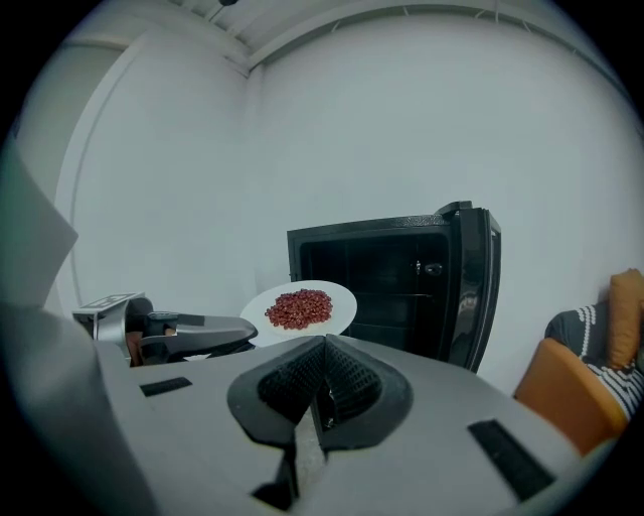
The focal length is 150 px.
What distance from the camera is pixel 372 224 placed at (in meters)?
0.287

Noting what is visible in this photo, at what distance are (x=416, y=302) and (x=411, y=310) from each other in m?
0.040

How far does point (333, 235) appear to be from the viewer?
0.325 metres

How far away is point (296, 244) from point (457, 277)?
344 mm

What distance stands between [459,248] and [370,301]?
46.3 centimetres

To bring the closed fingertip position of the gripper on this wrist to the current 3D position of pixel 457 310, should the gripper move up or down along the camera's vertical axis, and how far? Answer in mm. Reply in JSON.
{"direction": "down", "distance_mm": 40}

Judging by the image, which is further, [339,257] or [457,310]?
[339,257]

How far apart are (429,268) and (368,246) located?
12.30 inches

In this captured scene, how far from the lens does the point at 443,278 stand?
10.09 inches

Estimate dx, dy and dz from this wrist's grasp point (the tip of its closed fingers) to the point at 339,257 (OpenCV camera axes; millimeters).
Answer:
(75, -55, 535)

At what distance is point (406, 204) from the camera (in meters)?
0.552

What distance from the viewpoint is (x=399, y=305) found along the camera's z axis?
56.8 cm

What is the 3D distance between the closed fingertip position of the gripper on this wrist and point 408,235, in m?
0.248

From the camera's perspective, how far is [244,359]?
64 mm

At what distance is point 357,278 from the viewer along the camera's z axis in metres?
0.628

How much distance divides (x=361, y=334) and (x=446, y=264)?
0.528 meters

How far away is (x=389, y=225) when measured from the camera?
27.3 cm

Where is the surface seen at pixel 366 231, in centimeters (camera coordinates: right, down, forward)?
(8.6, -5.3, 29.4)

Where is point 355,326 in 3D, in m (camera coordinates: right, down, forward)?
(0.146, 0.312, 0.654)

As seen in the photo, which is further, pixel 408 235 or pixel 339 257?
pixel 339 257

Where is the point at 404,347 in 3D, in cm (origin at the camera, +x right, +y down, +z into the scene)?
(35.4, 39.4, 57.0)

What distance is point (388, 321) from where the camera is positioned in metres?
0.593

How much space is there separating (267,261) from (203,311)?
1.574 ft
